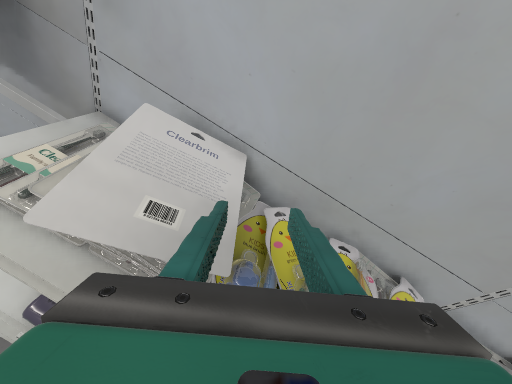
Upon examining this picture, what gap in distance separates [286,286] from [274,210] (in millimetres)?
140

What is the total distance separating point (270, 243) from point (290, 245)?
3.6 cm

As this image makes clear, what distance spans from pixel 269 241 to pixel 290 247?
1.46 inches

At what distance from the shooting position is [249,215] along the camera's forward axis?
14.42 inches

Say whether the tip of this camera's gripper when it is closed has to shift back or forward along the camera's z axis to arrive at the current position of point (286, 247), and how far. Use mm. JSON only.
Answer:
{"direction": "forward", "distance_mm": 123}

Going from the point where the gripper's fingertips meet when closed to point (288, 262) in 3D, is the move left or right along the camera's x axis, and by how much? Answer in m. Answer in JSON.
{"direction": "right", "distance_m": 0.048}

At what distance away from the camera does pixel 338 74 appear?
27.4 centimetres

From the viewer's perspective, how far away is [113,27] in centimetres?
34.1

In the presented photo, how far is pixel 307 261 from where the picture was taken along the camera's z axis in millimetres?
131

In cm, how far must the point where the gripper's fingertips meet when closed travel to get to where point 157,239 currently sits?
10.8

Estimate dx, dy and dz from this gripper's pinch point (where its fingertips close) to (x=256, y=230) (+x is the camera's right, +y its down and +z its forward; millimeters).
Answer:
(-1, 43, 144)

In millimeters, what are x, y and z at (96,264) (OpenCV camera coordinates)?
(-214, 97, 270)

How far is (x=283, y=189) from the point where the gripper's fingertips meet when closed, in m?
0.21

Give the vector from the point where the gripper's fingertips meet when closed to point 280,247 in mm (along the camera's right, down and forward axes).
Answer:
(37, 66, 119)

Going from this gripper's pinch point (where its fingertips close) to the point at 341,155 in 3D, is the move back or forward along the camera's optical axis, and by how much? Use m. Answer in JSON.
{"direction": "forward", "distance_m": 0.127}

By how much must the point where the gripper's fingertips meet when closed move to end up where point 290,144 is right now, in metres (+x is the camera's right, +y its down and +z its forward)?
(0.058, -0.108, 0.146)

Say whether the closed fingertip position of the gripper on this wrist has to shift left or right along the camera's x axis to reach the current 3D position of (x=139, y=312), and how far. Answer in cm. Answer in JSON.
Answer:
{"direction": "left", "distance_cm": 3.6}

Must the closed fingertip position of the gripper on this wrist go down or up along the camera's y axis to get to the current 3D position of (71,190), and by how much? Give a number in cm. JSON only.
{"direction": "up", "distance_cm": 2.6}

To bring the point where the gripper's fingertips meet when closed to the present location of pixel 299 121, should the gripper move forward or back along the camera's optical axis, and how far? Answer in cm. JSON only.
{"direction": "forward", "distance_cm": 11.9}

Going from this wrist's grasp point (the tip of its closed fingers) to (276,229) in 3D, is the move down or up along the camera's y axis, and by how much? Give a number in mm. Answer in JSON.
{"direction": "down", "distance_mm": 41}
